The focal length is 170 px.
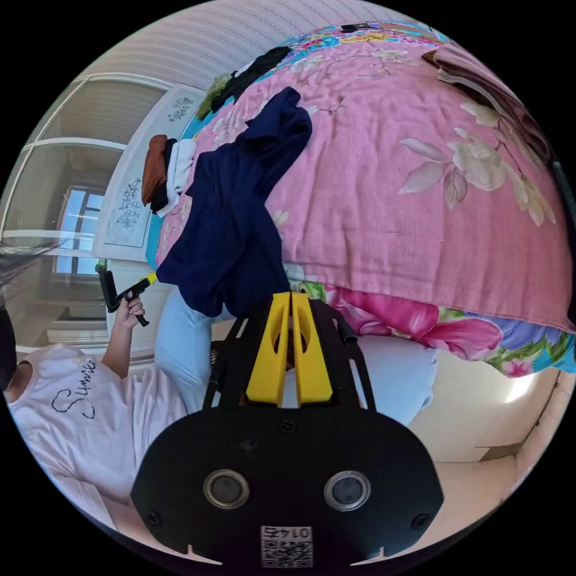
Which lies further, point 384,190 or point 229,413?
point 384,190

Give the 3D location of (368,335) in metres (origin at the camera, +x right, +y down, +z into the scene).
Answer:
(0.106, 0.055, 0.205)

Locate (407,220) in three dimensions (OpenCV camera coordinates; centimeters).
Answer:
(10.8, -6.7, 12.2)

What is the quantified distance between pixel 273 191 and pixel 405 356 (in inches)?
11.05

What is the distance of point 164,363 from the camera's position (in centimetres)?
33.0

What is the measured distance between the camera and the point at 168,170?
47.2 cm

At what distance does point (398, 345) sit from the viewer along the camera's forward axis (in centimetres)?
17.1

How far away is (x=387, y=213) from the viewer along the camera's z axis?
5.13 inches

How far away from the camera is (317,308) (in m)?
0.102

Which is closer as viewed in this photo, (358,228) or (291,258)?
(358,228)

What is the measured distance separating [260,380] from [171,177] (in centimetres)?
81.3

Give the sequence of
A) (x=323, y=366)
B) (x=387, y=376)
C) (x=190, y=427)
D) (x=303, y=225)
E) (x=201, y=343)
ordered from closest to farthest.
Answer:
(x=190, y=427) → (x=323, y=366) → (x=387, y=376) → (x=303, y=225) → (x=201, y=343)

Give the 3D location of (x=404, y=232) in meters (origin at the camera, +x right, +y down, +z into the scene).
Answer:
(0.105, -0.056, 0.125)

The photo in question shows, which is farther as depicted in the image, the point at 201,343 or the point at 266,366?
the point at 201,343

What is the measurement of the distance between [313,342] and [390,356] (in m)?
0.145

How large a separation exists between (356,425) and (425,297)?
142 mm

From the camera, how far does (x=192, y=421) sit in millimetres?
42

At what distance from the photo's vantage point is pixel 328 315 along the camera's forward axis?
0.314 feet

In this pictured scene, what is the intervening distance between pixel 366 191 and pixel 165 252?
769 mm

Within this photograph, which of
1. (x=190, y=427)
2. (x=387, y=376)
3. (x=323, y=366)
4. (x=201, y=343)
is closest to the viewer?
(x=190, y=427)

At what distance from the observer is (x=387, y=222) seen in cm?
13.2

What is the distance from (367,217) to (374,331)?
0.457 feet

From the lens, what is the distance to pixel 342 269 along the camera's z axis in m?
0.171
